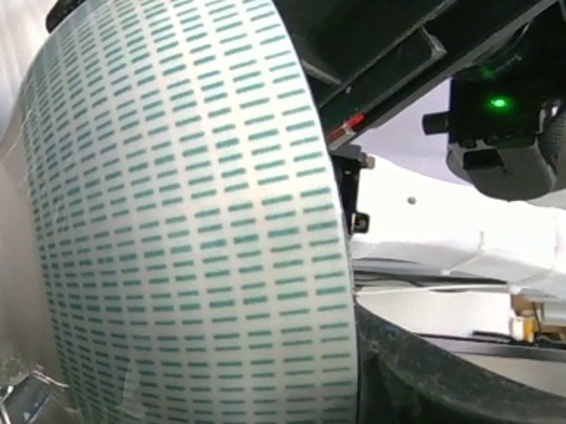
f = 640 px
Depth estimate for the point at <113, 327>, please. I need it in centimetres. Digits only.
Answer: 9.3
The point at <439, 21> — depth? I need it in centimetres. Digits only.
Answer: 18.7
Find the depth of the point at <384, 6>. I need it in centimetres. Digits only.
Answer: 17.3
Depth of the point at <322, 243> from the viewer? I need it in centimetres. Digits only.
Answer: 8.8
how far is it the point at <439, 21> to the point at <113, 327>
I need it in centimetres. Digits only.
Answer: 13.5
For this image, determine the depth of the point at <42, 393>. I need it in centimetres. Digits only.
Answer: 36.6
The point at <16, 373> vs the point at <540, 108>, which is nearer the lens?
Answer: point at <16, 373>
